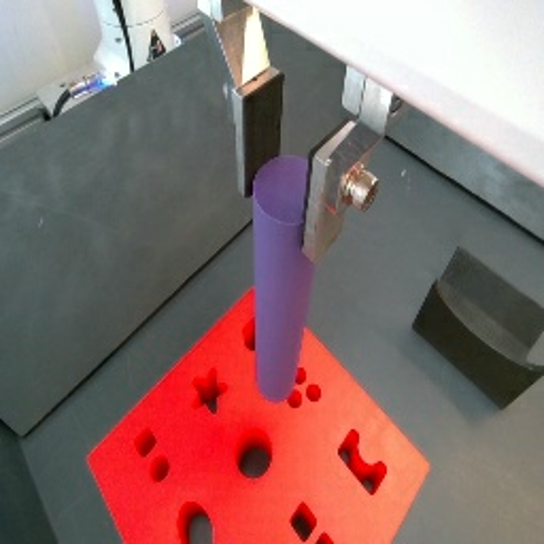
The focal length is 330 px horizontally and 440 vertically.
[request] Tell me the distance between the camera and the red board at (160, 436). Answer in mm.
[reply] 320 mm
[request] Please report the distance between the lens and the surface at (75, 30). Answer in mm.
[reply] 755 mm
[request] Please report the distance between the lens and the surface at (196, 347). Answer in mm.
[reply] 365 mm
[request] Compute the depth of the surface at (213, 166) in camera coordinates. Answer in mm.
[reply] 471 mm
